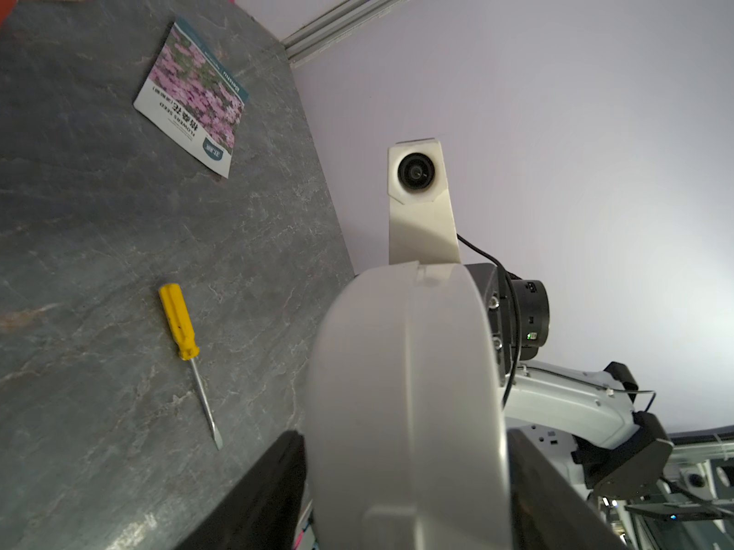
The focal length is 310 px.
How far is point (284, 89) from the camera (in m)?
0.617
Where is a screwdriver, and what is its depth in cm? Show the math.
Pixel: (171, 293)
Edge pixels: (167, 284), (219, 449)
Size in pixels = sqrt((219 - 167)^2 + (449 - 284)^2) = 173 px
Real size ≈ 16.0 cm
Depth = focal length * real size / size in pixels = 310 * 16.0 / 173 = 28.7 cm
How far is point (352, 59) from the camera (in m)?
0.678
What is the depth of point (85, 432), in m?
0.220
